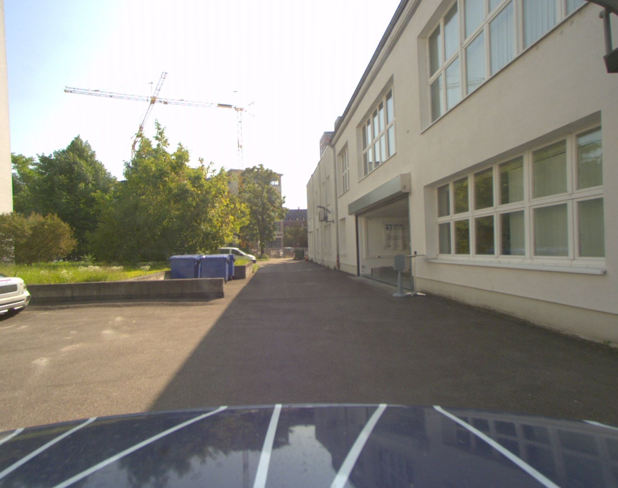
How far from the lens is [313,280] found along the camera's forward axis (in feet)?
52.6

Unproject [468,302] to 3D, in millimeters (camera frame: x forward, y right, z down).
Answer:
(7348, 3542, 1330)

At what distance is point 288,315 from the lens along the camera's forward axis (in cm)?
745

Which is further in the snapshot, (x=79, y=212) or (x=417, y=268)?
(x=79, y=212)

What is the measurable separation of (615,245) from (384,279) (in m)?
11.0

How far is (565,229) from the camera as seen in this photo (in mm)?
5669

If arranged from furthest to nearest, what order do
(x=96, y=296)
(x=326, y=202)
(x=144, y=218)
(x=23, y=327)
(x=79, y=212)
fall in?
1. (x=79, y=212)
2. (x=326, y=202)
3. (x=144, y=218)
4. (x=96, y=296)
5. (x=23, y=327)

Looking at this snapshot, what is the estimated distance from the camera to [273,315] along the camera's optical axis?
747cm

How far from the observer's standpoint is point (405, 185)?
1010cm

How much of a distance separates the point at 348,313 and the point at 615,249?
4.55 metres

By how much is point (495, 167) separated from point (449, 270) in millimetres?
2557

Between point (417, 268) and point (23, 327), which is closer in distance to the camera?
point (23, 327)

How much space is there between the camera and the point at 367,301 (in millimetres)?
8964

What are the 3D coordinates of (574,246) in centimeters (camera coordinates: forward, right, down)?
(518, 402, 4)

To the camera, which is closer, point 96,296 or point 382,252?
point 96,296

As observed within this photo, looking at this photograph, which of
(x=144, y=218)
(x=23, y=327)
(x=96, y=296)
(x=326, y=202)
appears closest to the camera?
(x=23, y=327)

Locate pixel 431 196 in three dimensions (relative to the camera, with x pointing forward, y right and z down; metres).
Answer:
(9.14, 3.38, -1.34)

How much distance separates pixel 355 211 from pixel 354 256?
8.75 ft

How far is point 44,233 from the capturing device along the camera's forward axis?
15.8m

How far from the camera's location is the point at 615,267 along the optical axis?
429 centimetres

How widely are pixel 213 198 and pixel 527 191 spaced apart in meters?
15.4

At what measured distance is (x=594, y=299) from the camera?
15.0 feet

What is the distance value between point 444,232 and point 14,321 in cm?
1167
